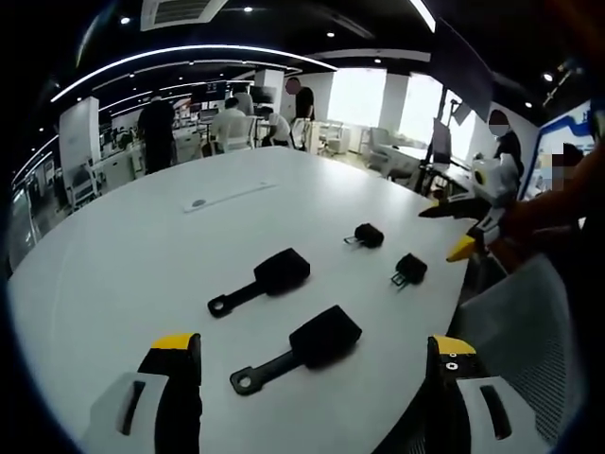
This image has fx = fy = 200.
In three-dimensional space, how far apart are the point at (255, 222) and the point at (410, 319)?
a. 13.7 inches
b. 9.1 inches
a
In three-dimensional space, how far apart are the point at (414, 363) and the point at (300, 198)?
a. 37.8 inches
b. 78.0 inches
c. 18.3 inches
c
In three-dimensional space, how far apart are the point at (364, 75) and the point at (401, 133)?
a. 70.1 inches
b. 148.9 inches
a
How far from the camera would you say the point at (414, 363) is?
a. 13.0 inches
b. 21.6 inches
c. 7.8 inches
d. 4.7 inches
c
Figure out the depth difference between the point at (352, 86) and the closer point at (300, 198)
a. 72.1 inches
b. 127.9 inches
b
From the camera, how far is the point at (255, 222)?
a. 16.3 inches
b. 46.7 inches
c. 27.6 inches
a
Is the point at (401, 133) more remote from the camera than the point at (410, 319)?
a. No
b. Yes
b
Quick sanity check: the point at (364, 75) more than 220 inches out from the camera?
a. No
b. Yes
a
